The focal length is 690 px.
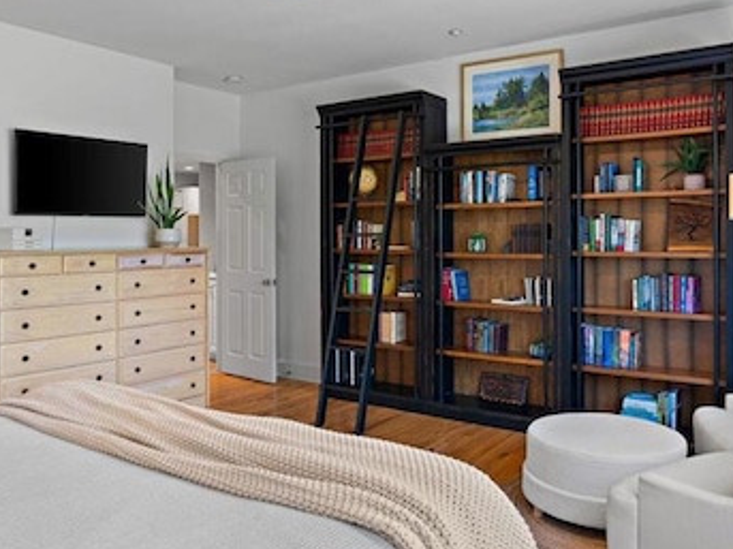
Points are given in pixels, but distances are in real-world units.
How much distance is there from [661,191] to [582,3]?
3.84 ft

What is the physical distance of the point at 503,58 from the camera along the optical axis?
4.70 metres

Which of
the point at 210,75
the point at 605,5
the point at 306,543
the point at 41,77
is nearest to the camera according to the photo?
the point at 306,543

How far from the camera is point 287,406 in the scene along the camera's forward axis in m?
5.12

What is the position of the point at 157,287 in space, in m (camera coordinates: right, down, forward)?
(-1.41, 0.08, 4.68)

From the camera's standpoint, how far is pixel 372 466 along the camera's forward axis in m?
1.65

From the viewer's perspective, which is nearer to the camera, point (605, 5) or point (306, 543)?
point (306, 543)

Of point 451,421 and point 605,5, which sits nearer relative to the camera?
point 605,5

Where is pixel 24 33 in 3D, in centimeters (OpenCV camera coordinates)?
(-216, -153, 438)

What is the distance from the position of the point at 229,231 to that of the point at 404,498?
4963mm

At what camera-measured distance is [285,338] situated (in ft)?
19.9

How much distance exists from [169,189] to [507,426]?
9.58 feet

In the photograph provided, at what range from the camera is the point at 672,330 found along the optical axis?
4.07 metres

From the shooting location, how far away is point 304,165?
5893 millimetres

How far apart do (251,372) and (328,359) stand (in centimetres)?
162

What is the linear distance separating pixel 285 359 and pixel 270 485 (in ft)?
15.0

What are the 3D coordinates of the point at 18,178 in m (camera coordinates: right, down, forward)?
(-2.18, -0.61, 4.37)

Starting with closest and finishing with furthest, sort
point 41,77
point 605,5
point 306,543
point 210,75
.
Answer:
point 306,543, point 605,5, point 41,77, point 210,75

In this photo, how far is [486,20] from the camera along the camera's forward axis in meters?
4.10

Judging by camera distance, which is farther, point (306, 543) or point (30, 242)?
point (30, 242)

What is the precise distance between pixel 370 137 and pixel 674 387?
2.70 m

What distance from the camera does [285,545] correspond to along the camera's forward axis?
132 cm

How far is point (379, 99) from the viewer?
15.9ft
